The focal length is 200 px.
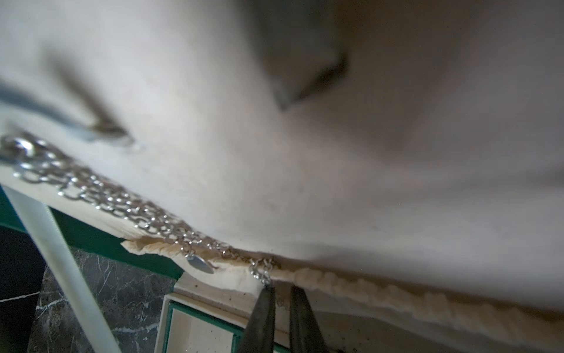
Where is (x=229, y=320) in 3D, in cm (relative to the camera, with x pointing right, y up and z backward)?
(-3.3, -8.6, -13.1)

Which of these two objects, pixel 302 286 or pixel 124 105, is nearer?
pixel 124 105

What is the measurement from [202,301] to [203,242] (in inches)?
2.96

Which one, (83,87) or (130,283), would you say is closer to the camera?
(83,87)

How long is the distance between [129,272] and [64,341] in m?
0.195

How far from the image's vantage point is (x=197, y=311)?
0.145m

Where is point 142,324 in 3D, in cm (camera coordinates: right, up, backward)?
(-17.6, -17.2, -25.3)

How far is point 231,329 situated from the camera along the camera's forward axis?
13.0 cm

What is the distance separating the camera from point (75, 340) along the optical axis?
315 mm

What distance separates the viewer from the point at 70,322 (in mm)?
332

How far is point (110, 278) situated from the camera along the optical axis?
306 millimetres

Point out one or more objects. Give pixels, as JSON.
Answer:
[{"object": "chain", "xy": [122, 205]}]

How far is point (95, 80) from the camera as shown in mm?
42

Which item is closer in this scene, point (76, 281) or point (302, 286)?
point (302, 286)

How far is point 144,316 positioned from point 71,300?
0.627ft

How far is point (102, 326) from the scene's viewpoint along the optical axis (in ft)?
0.387

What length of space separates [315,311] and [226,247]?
0.182ft

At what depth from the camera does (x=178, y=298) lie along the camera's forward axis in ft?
0.494
